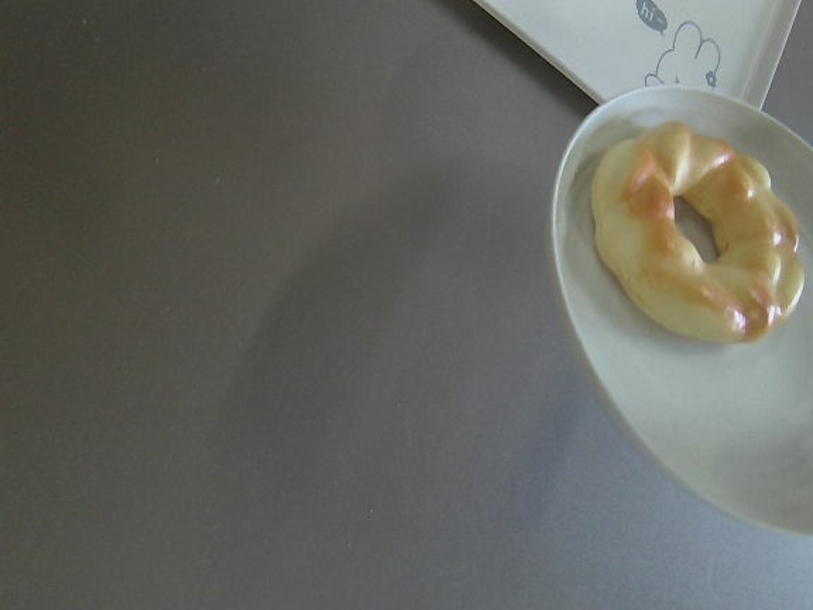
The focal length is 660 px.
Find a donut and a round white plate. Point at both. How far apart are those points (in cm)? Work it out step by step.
Donut: at (736, 298), depth: about 23.7 cm
Round white plate: at (738, 420), depth: about 24.0 cm
Gap across the image: about 4.4 cm
Depth gap = 24.0 - 23.7 = 0.3 cm
Total distance = sqrt(gap across the image^2 + depth gap^2) = sqrt(4.4^2 + 0.3^2) = 4.4 cm
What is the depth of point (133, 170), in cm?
27.7
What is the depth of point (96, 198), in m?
0.270
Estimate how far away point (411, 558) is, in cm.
34.3
